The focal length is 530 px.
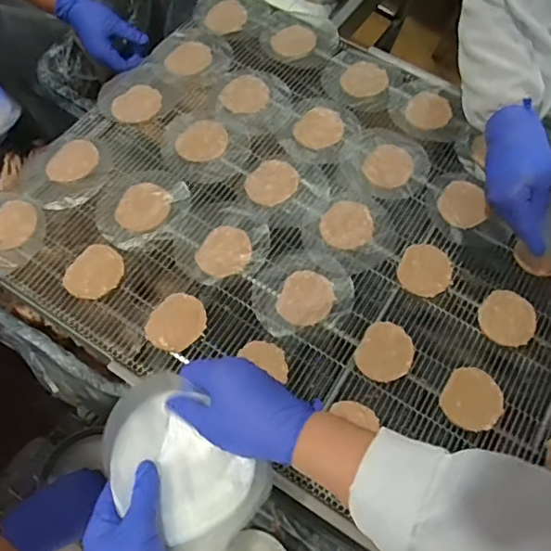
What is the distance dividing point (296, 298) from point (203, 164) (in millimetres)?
234

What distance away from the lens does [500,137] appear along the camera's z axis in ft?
2.08

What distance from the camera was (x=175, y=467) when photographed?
0.46 meters

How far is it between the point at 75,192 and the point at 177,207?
0.13 m

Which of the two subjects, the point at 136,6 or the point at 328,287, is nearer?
the point at 328,287

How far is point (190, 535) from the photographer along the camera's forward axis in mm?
416

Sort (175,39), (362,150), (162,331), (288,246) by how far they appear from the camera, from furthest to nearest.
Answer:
(175,39) > (362,150) > (288,246) > (162,331)

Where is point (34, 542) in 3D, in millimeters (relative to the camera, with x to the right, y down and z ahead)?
(-285, 316, 628)

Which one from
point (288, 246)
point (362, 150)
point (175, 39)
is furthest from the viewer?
point (175, 39)

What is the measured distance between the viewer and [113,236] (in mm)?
666

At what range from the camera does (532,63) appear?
2.127 feet

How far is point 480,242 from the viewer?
2.264 ft

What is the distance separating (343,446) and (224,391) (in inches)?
4.24

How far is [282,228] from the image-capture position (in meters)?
0.68

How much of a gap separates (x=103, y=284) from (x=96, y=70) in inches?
22.40

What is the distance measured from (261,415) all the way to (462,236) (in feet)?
1.30

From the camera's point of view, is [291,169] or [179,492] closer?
[179,492]

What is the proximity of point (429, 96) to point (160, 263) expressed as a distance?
0.48 meters

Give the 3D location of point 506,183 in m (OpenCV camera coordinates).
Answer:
(0.264, -0.105, 0.604)

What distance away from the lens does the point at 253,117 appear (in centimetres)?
76.5

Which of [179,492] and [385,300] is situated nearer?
[179,492]

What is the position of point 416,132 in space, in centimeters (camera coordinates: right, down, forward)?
(20.4, -20.8, 76.9)

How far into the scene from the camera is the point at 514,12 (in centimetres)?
64.9
